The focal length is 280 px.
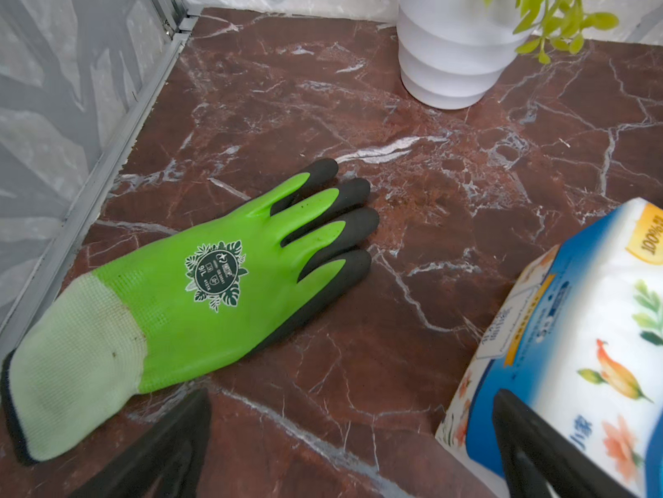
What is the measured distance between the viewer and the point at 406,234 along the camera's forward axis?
0.706 ft

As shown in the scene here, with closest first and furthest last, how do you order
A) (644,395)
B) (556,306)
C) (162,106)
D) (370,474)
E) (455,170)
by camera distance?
(644,395) → (556,306) → (370,474) → (455,170) → (162,106)

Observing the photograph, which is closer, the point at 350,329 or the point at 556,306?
the point at 556,306

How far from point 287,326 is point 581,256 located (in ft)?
0.528

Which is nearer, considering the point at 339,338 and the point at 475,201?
the point at 339,338

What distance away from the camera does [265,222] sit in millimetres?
203

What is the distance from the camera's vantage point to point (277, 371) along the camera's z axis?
183 mm

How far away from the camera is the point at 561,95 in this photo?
0.269 metres

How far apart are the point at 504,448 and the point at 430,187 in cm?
18.6

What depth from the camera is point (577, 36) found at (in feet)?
0.452

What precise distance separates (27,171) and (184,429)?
303mm

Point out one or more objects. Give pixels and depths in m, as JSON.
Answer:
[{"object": "green glove", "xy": [199, 280], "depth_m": 0.190}, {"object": "floral pack", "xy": [603, 336], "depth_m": 0.095}]

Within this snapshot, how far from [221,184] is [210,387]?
14.5 cm

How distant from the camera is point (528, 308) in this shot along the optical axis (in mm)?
136

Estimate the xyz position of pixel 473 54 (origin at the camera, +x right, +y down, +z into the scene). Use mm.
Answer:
(109, -140, 204)

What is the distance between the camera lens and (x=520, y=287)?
0.162m

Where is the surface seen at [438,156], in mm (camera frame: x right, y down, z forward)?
(97, -78, 244)

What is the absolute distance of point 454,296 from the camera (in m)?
0.194
